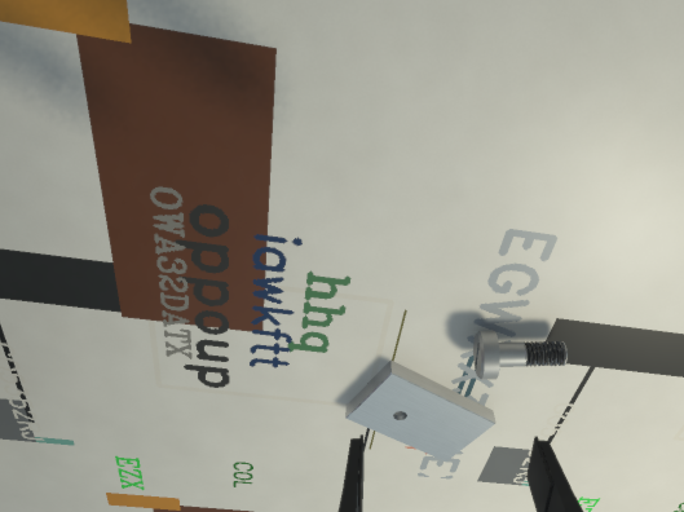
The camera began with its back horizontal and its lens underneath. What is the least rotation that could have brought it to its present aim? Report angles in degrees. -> 34 degrees
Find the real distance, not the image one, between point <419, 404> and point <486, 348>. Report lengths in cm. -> 5.5 cm
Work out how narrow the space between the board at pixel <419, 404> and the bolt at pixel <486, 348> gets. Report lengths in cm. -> 2.6 cm
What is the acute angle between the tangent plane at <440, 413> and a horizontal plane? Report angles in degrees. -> 0 degrees
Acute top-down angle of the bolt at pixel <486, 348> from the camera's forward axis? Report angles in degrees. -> 83 degrees
